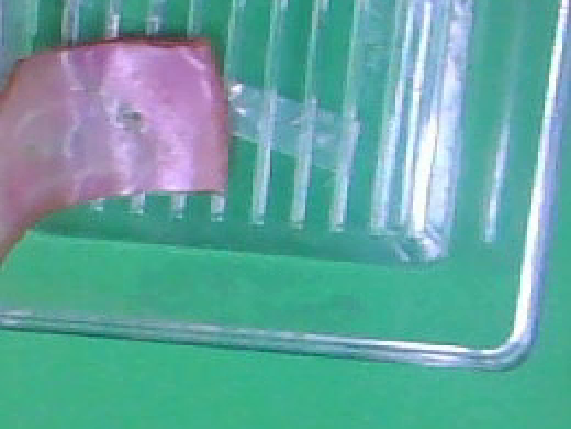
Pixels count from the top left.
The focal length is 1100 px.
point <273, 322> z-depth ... 32 centimeters.
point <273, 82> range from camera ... 30 centimeters.
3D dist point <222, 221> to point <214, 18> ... 6 centimeters.
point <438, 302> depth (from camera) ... 32 centimeters.
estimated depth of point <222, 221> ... 31 centimeters.
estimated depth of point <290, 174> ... 31 centimeters.
